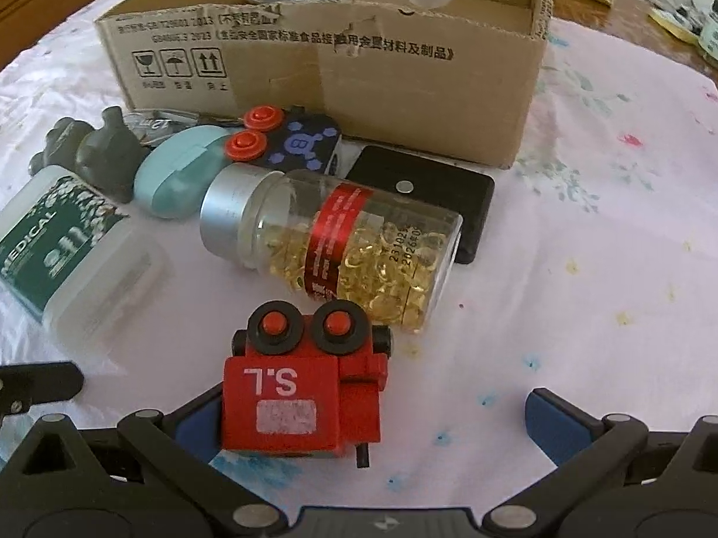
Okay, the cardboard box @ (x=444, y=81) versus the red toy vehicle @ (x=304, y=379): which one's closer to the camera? red toy vehicle
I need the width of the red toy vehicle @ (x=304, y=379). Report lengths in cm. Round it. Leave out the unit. 5
